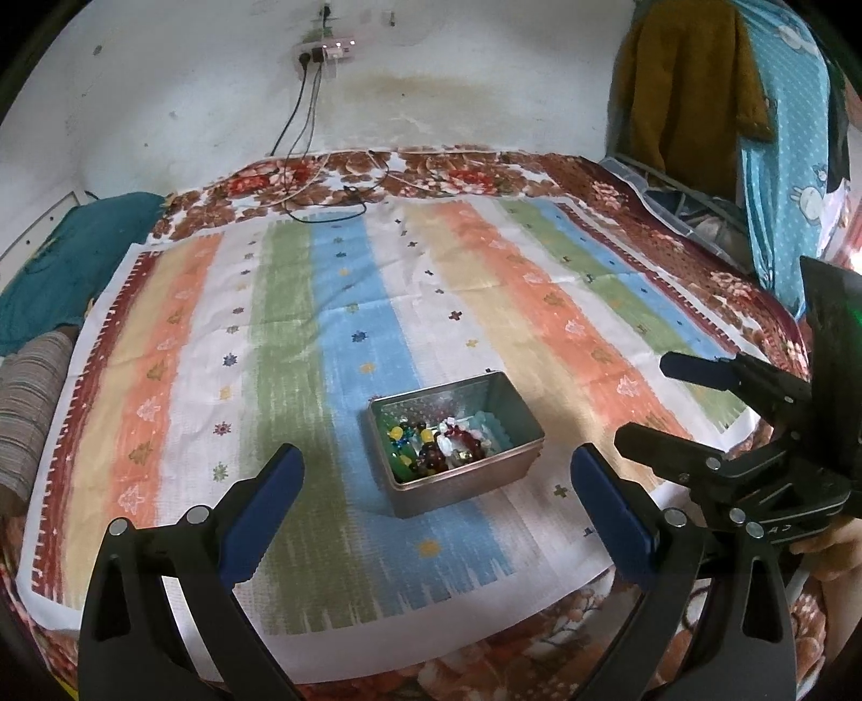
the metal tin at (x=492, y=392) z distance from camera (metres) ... 0.339
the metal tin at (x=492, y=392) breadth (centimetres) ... 10.7
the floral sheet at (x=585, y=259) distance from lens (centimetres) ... 66.8
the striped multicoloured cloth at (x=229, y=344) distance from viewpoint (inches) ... 15.6
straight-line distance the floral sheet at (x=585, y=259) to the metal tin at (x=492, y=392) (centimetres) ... 49.9
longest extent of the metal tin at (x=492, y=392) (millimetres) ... 159
